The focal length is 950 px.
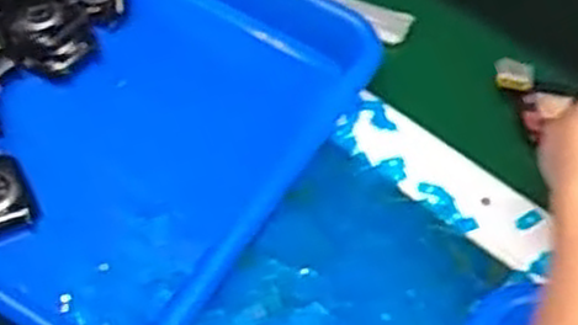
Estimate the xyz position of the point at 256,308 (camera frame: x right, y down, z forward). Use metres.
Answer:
(-0.015, 0.071, 0.456)

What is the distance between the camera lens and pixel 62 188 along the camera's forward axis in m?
0.486

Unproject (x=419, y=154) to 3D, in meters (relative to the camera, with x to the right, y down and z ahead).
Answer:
(0.071, -0.004, 0.516)

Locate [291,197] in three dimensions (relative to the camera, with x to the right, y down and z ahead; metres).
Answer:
(0.001, 0.018, 0.490)

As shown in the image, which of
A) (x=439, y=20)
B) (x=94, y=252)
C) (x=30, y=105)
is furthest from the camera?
(x=439, y=20)

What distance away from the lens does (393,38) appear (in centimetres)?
56.7

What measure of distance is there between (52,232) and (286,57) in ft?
0.521

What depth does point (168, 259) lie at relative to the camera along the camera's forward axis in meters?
0.465

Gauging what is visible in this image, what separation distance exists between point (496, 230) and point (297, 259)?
0.107 m

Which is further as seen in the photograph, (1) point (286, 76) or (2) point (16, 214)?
(1) point (286, 76)

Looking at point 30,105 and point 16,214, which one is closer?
point 16,214

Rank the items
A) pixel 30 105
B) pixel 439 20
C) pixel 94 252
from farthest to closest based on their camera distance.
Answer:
pixel 439 20, pixel 30 105, pixel 94 252

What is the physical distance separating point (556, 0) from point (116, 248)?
2.830 feet

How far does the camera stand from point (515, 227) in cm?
49.4

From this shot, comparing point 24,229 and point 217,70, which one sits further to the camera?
point 217,70

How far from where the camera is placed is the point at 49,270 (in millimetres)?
454

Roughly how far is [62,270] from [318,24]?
19.5 centimetres

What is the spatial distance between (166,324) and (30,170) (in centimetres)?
11.4

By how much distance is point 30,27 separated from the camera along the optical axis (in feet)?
1.721

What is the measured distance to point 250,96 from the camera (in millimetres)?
519

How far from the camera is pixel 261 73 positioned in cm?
52.3

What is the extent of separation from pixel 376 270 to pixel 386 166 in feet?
0.208

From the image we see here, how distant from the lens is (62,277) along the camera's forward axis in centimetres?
45.3
